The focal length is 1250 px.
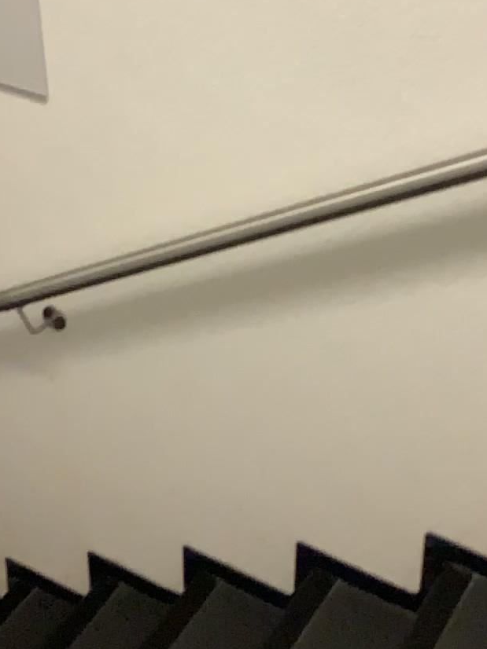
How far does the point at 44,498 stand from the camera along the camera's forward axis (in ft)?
9.65

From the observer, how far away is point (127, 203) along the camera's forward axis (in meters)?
2.26

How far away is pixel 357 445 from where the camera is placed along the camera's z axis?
231cm

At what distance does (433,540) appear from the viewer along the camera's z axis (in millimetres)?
2327

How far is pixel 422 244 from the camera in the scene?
1.98 meters

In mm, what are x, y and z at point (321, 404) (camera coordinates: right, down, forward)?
(142, 143, 2294)

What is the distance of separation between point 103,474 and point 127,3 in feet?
3.75

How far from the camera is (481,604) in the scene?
2275 mm

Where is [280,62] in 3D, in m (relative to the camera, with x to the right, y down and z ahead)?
(0.06, -0.41, 1.92)

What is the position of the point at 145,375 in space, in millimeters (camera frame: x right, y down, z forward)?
(-196, 98, 2510)

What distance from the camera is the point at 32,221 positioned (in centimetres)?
243

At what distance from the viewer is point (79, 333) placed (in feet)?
8.33

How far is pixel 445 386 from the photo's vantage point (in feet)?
6.95
